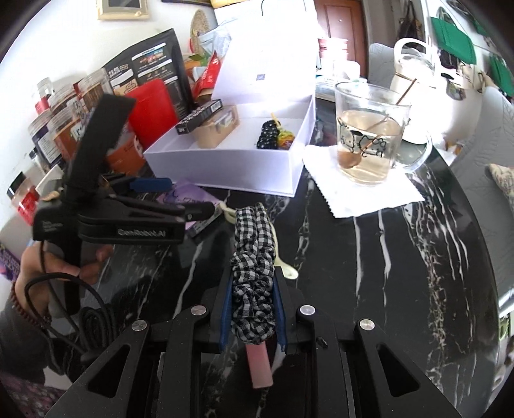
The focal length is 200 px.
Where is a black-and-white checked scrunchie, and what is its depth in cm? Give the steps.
Pixel: (252, 260)
Edge pixels: (232, 273), (273, 273)
Apparent size = 273 − 232 = 41 px
Actual size ≈ 2.3 cm
Distance from the camera = focal length × actual size ÷ apparent size = 200 × 2.3 ÷ 41 = 11.2 cm
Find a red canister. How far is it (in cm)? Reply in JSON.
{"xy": [152, 116], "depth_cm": 30.4}
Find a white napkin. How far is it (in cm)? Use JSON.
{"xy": [347, 198], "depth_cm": 20.1}
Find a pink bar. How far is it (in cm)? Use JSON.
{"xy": [256, 353], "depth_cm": 11.5}
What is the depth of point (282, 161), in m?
0.19
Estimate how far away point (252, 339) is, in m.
0.09
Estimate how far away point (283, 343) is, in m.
0.07
